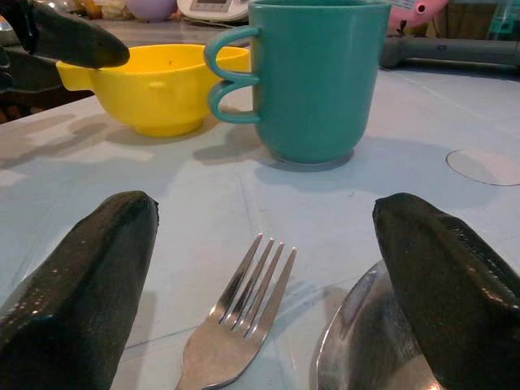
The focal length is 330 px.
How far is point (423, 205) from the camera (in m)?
0.082
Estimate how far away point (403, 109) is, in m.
0.294
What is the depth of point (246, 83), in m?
0.194
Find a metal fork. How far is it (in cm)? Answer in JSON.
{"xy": [236, 340], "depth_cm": 11.1}
